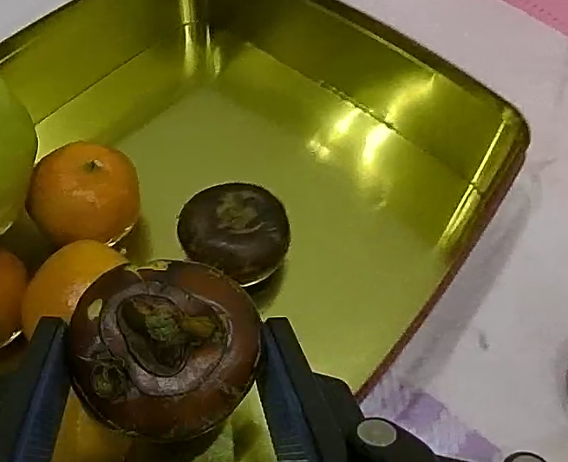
[request] Can you tell how far the spot at pixel (436, 182) is from the camera?
(A) 459 millimeters
(B) 104 millimeters
(C) 218 millimeters
[reply] C
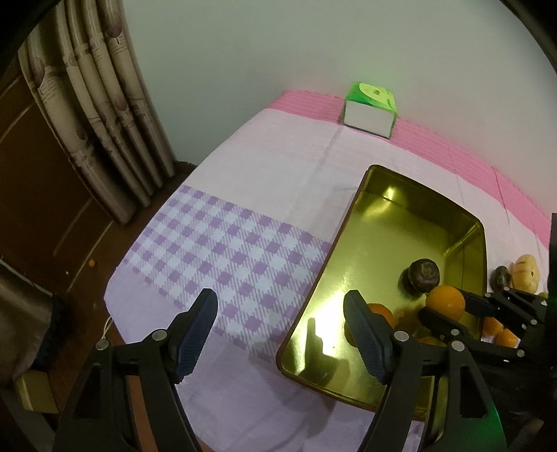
[request] Can you tell how far the spot at pixel (189, 115) is from the camera?
(A) 144 millimeters
(B) 1490 millimeters
(C) 313 millimeters
(D) 683 millimeters
[reply] D
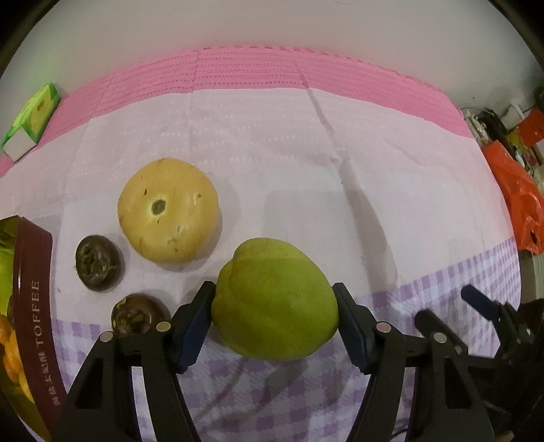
[request] Can you tell how far the spot at pixel (316, 398) is from the camera?
(A) 116 millimeters
(B) 56 millimeters
[reply] A
